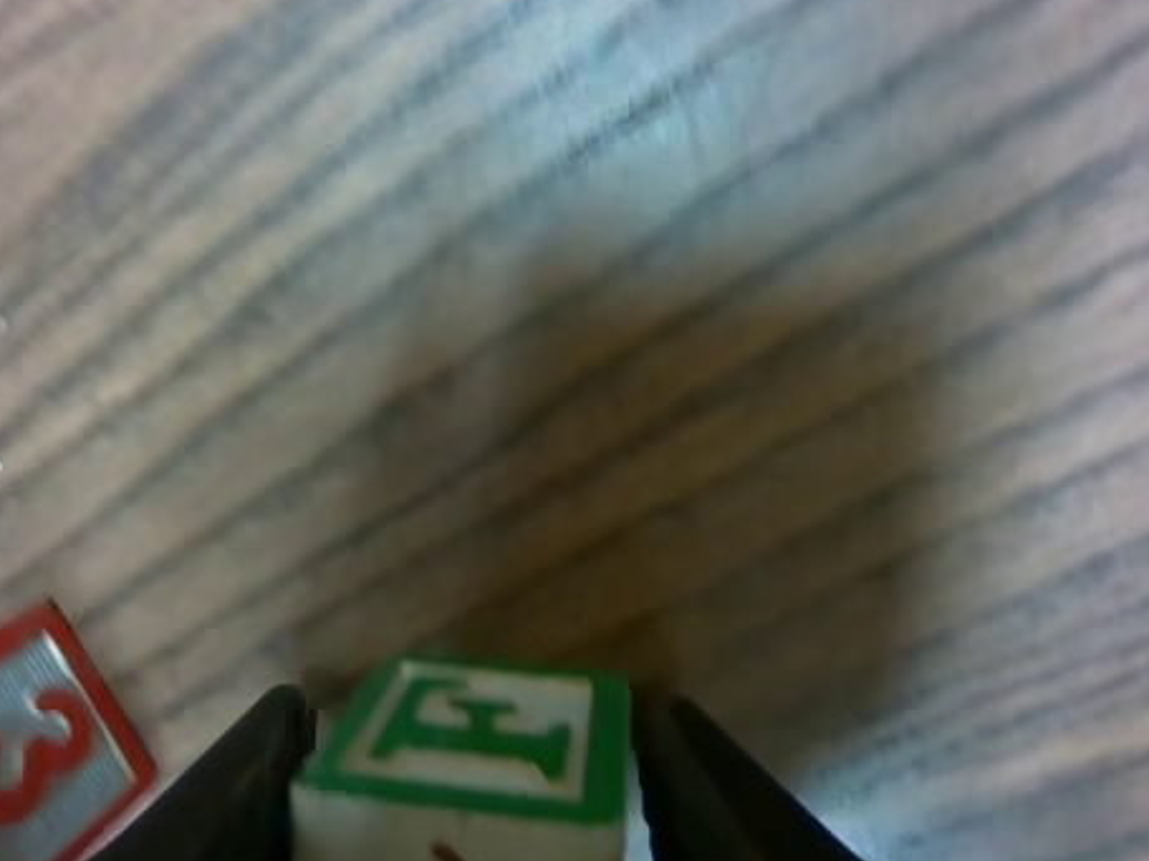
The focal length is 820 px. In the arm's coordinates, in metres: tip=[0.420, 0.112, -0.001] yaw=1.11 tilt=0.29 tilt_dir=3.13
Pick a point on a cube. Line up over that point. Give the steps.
Cube: pixel (460, 789)
Spot straight below the gripper: (498, 734)
Gap right in the image ≈ -0.001 m
Gap up in the image ≈ 0.007 m, after correcting for the viewing angle (in raw pixels, the point is below the landing spot)
Image right, in the arm's axes = (cos(yaw), sin(yaw)) = (cos(1.11), sin(1.11)) = (0.445, 0.896)
Image up, in the arm's axes = (-sin(yaw), cos(yaw)) = (-0.896, 0.445)
Move = gap right × image right + gap up × image up = -0.001 × (0.445, 0.896) + 0.007 × (-0.896, 0.445) = (-0.007, 0.002) m
New position = tip + move = (0.420, 0.112) + (-0.007, 0.002) = (0.413, 0.114) m
Distance to move = √((-0.007)² + 0.002²) = 0.007 m
Lined up already (within 0.02 m)? 0.007 < 0.02, so yes
